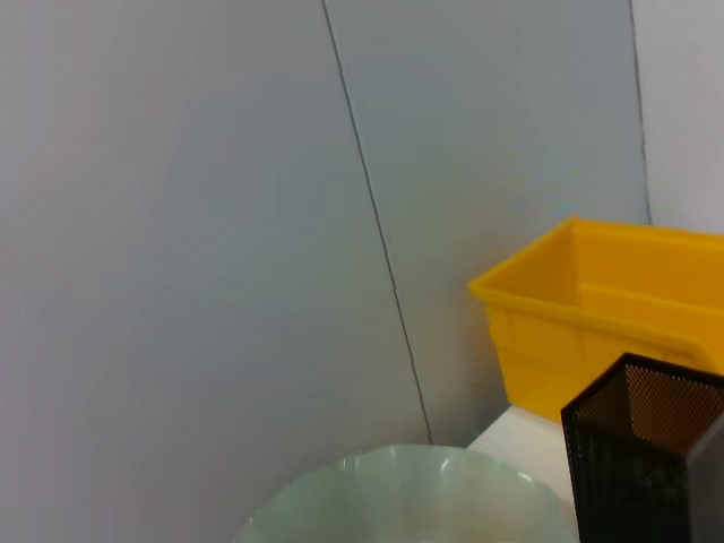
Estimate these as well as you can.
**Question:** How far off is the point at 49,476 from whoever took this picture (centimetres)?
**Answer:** I'd say 36.3 centimetres.

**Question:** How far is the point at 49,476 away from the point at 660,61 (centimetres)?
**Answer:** Straight line: 68.8 centimetres.

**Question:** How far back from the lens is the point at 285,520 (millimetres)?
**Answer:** Estimated at 454 millimetres.

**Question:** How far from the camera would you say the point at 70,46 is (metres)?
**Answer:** 0.343 metres from the camera.

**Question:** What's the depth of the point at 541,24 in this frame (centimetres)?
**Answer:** Depth: 61.1 centimetres.

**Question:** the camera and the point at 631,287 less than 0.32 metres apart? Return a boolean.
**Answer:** False

